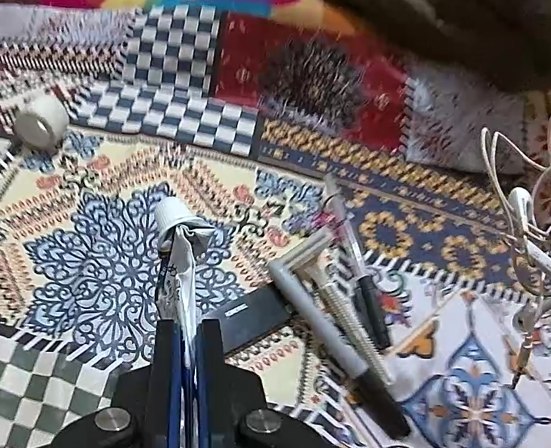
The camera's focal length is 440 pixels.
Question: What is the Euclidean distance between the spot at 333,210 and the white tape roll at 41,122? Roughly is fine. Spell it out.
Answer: Twenty-one centimetres

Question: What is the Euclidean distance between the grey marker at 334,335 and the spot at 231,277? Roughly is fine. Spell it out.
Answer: Seven centimetres

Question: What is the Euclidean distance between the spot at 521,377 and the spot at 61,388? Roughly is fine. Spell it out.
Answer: Thirty centimetres

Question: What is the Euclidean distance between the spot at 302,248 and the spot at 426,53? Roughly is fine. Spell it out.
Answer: Twenty-nine centimetres

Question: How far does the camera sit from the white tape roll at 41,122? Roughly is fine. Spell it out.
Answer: Twenty-seven centimetres

